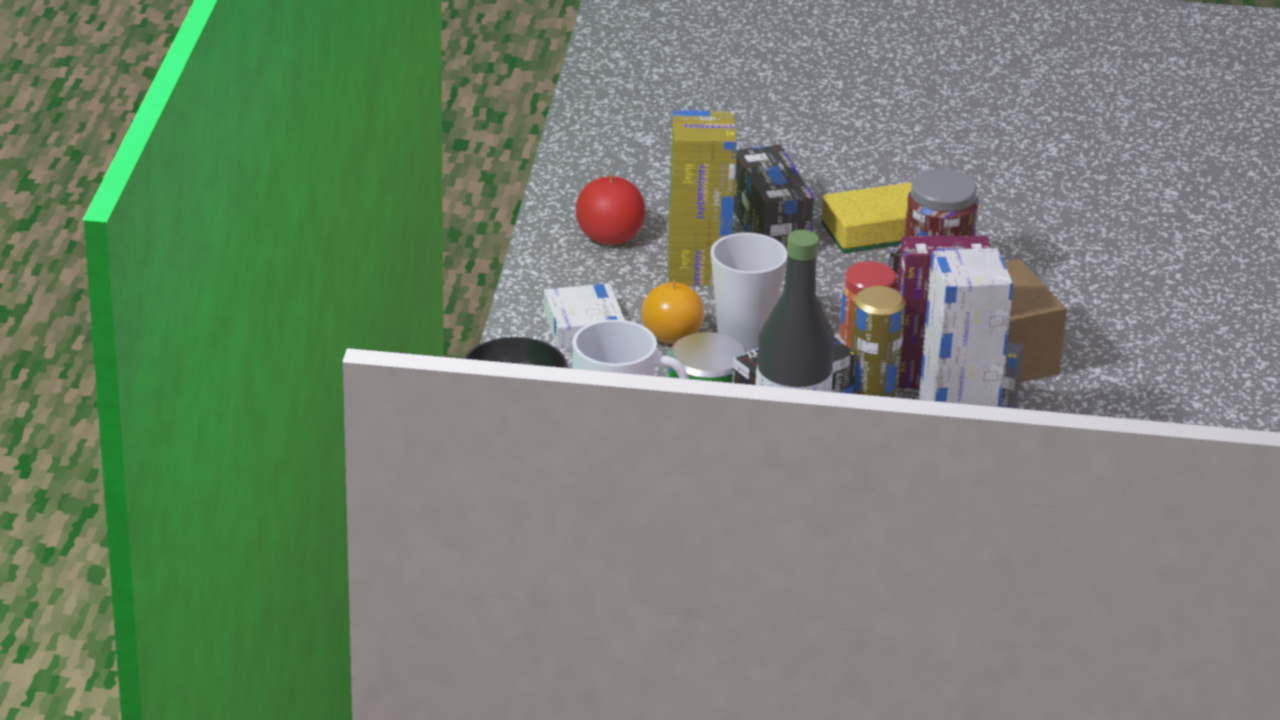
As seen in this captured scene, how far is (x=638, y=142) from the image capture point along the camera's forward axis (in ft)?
13.139

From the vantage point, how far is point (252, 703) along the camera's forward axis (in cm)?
361.6

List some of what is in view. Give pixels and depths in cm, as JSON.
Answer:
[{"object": "box", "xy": [771, 194], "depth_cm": 376.0}]

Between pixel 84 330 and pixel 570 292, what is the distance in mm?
1608

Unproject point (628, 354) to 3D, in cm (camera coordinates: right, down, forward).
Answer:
(-1.2, -0.6, 350.4)

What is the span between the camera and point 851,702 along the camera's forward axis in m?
2.978

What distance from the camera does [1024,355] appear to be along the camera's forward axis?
11.715ft

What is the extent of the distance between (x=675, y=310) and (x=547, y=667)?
2.275ft

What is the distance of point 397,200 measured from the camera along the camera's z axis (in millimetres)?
4285

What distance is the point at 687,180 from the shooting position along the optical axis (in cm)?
365.9

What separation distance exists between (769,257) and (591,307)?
20.3 cm

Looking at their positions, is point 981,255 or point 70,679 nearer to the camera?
point 981,255

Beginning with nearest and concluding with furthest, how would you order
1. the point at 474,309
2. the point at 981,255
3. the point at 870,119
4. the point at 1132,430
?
the point at 1132,430 < the point at 981,255 < the point at 870,119 < the point at 474,309

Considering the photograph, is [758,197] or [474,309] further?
[474,309]

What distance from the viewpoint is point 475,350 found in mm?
3551

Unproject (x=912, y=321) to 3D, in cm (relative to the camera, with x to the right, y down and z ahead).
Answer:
(29.0, -4.1, 352.7)

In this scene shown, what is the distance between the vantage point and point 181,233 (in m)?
3.074

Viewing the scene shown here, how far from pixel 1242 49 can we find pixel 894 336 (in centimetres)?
99.4
